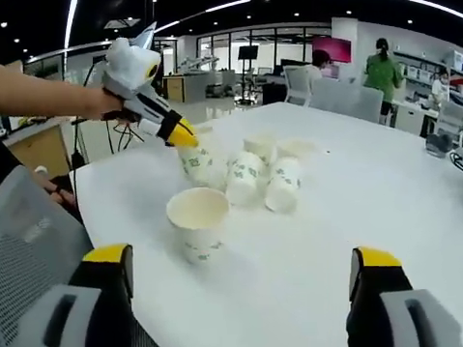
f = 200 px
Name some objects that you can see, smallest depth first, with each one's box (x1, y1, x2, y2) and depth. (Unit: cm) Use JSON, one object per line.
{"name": "gray mesh chair", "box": [309, 78, 383, 123], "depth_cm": 105.8}
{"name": "gray mesh chair", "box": [283, 66, 311, 106], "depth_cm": 231.1}
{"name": "pink display screen", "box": [312, 37, 352, 63], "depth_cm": 256.4}
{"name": "black monitor", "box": [238, 45, 259, 60], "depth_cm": 439.2}
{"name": "wooden cabinet", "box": [164, 76, 185, 102], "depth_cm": 505.7}

